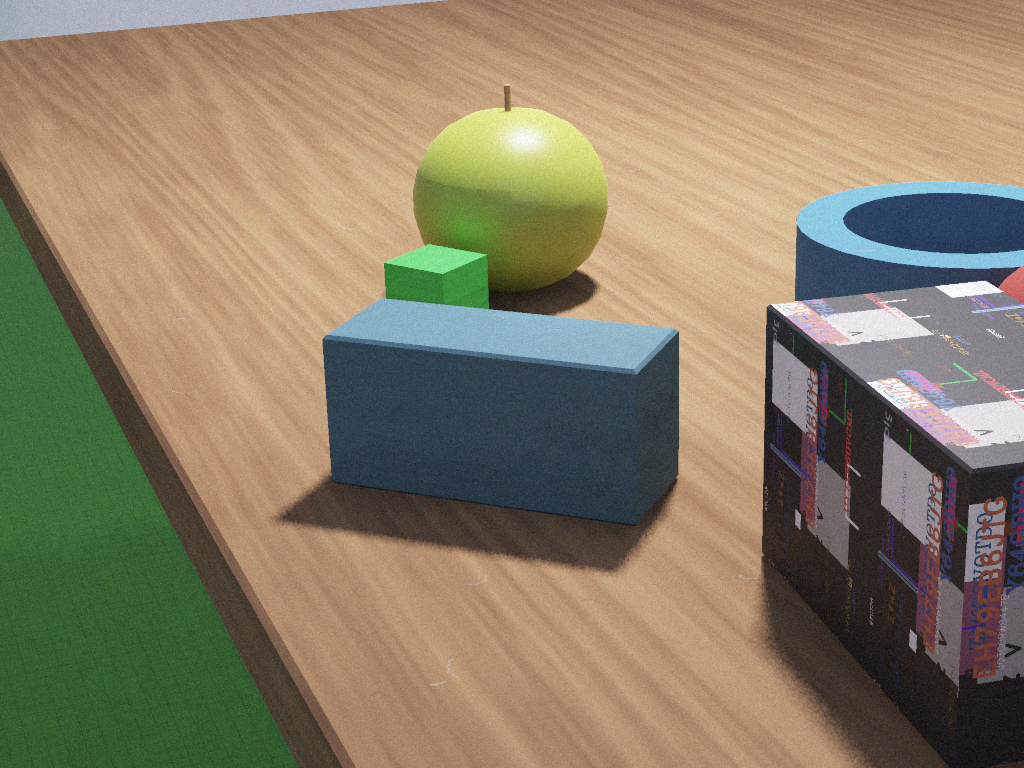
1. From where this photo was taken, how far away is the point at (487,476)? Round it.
0.56 metres.
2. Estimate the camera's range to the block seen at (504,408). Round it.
0.55 metres.
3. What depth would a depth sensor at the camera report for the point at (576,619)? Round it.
0.50 metres.
